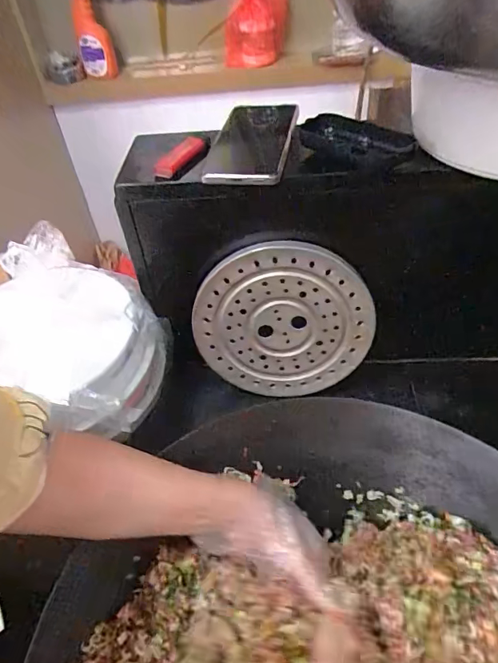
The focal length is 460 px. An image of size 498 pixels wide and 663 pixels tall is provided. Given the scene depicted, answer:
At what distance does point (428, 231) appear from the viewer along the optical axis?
0.489 metres

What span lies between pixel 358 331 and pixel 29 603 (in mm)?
450

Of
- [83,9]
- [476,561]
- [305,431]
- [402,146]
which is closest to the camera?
[402,146]

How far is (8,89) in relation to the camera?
4.452ft

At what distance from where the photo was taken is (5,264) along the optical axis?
0.539 m

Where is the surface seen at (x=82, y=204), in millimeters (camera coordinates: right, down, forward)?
(-626, -480, 1674)

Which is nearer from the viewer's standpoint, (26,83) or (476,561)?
(476,561)

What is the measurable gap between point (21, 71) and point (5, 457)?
1.435m

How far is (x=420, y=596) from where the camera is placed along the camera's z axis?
46.5cm

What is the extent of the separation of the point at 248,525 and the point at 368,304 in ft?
0.850

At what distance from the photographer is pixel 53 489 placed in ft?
1.316

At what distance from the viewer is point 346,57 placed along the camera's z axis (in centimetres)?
125.1

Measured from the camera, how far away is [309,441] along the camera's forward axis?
1.932 feet

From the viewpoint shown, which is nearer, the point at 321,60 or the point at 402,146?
the point at 402,146

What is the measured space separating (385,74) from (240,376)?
111.7 cm

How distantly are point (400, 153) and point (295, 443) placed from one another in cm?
36.0

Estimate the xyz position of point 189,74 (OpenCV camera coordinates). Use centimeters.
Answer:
(-19.1, -82.0, 140.8)

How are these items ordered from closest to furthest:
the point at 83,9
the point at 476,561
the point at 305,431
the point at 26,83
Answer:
the point at 476,561 → the point at 305,431 → the point at 83,9 → the point at 26,83

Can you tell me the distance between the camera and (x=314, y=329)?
0.538 meters

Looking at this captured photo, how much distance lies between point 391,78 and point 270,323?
1.097 m

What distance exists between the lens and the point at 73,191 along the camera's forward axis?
1609 mm

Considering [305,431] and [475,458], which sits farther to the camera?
[305,431]

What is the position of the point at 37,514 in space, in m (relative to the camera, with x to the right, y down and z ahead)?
(-0.183, 0.158, 0.398)
